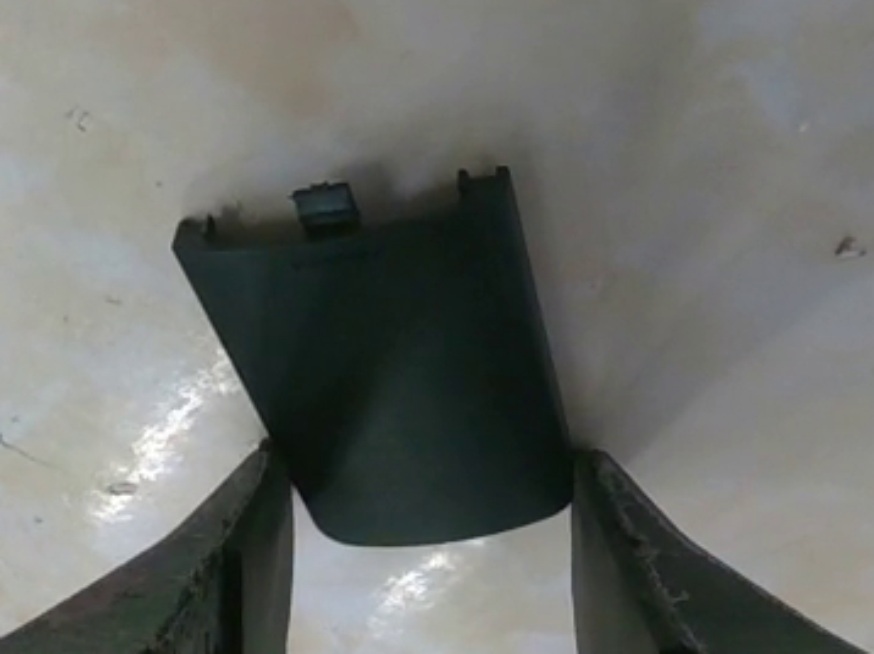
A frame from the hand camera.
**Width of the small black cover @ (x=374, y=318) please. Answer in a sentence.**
I'd estimate 3.8 centimetres.

